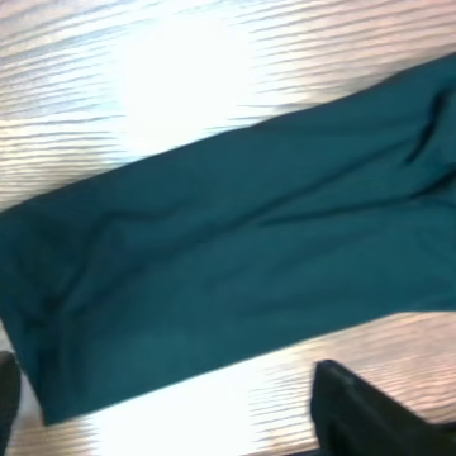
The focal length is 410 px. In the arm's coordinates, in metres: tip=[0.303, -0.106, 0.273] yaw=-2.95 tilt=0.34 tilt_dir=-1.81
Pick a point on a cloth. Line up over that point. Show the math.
Cloth: pixel (371, 208)
Going straight down, the gripper lands at: (122, 219)
Offset right in the picture ~ 0.240 m
Offset up in the picture ~ 0.009 m
Picture right, in the arm's axes = (cos(yaw), sin(yaw)) = (cos(-2.95), sin(-2.95)) = (-0.982, -0.190)
Picture up, in the arm's axes = (-sin(yaw), cos(yaw)) = (0.190, -0.982)
Move = offset right * picture right + offset up * picture up = 0.240 * (-0.982, -0.190) + 0.009 * (0.190, -0.982) = (-0.234, -0.054) m
Target = tip + move = (0.303, -0.106) + (-0.234, -0.054) = (0.069, -0.160) m
Length of the move = sqrt((-0.234)**2 + (-0.054)**2) = 0.240 m
Lined up already (within 0.02 m)? 0.240 >= 0.02, so no
